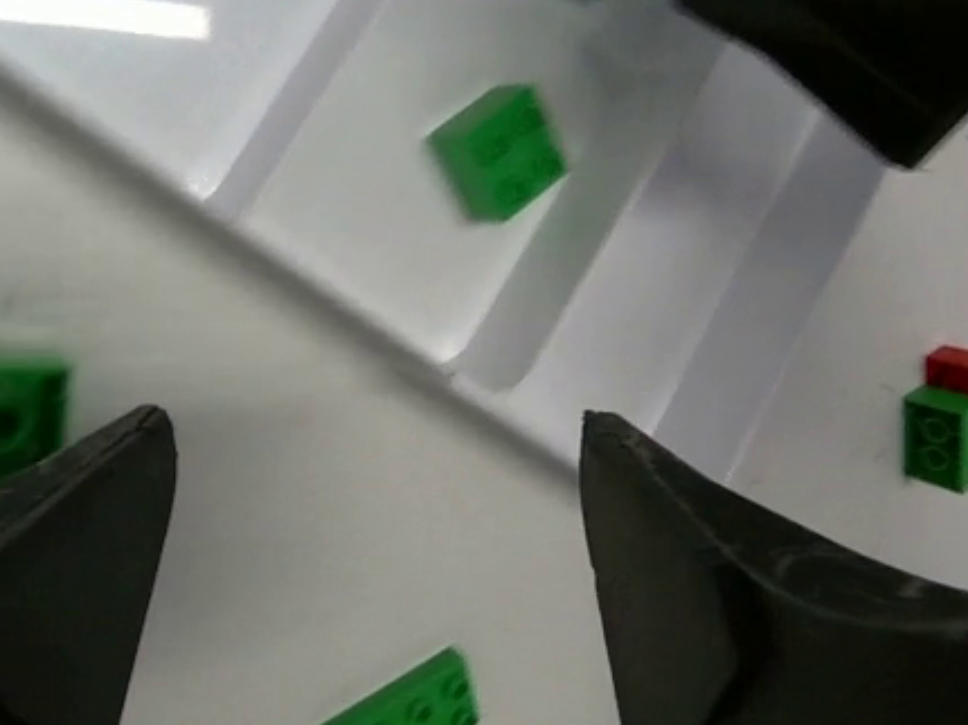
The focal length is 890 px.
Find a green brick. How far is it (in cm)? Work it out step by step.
Position in the image: (946, 424)
Edge pixels: (944, 390), (944, 487)
Size in pixels = 487 − 390 = 97 px
True size ≈ 5.2 cm
Depth = focal length × true size / size in pixels = 890 × 5.2 / 97 = 47.7 cm
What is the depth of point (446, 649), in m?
0.331
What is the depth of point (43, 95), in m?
0.221
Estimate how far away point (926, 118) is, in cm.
22.2
